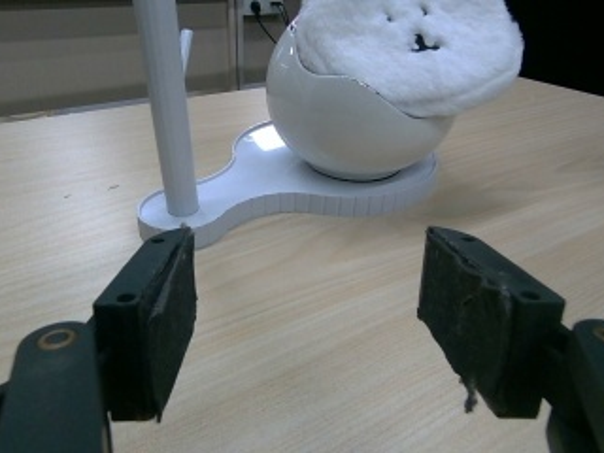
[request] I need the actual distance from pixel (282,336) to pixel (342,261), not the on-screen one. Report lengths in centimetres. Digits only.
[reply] 6.8
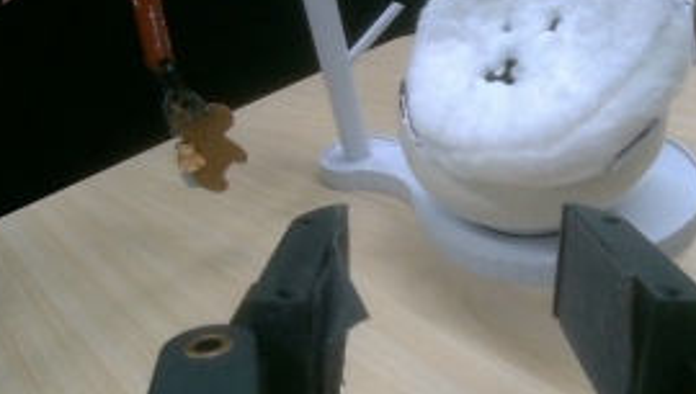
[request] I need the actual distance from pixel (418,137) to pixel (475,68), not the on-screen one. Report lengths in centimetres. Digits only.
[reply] 4.2
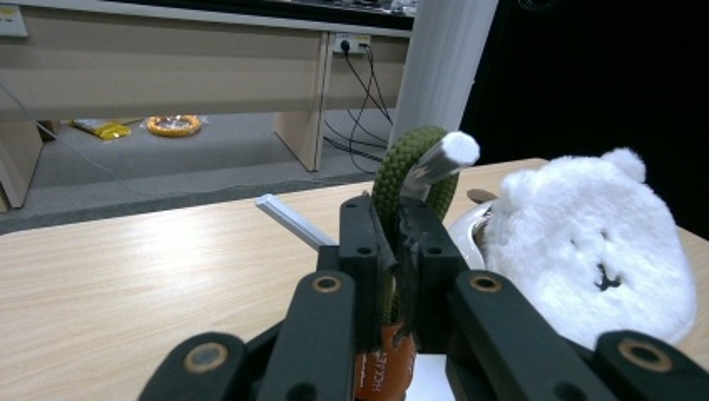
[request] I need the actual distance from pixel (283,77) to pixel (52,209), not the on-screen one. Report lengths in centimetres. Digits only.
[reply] 102.8
